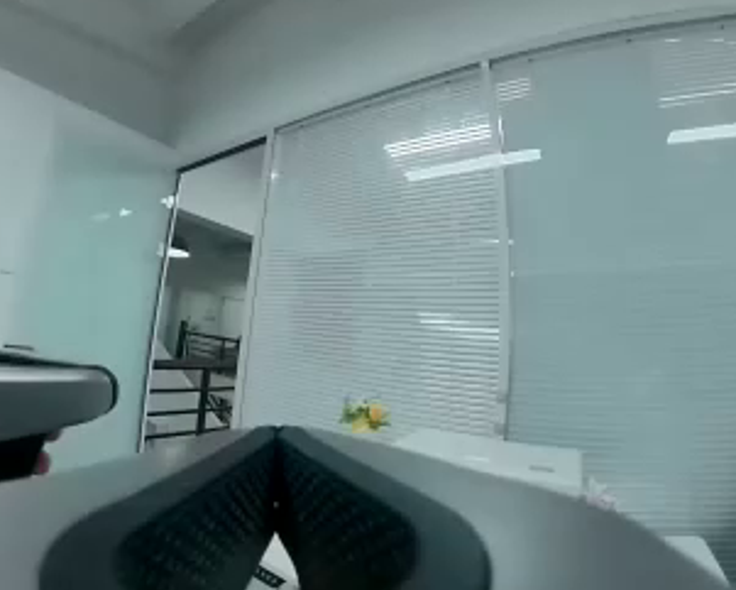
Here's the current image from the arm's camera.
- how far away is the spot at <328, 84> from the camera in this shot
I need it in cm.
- About 162.2 cm
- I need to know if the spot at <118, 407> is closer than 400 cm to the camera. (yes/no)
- Yes
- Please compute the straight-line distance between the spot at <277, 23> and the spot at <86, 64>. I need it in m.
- About 1.259 m
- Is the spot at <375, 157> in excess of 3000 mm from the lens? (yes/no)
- No
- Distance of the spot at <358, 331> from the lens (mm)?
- About 1418 mm
